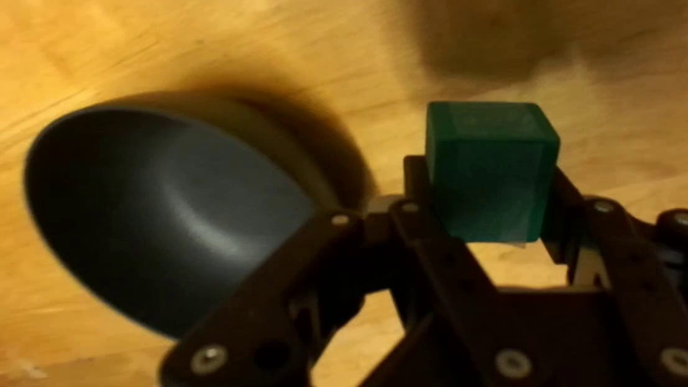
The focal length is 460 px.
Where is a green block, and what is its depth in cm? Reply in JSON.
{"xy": [488, 188], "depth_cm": 14.1}
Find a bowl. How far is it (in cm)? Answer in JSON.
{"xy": [150, 201], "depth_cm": 29.5}
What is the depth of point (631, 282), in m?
0.088
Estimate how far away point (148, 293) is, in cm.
28.8
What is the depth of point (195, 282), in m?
0.303
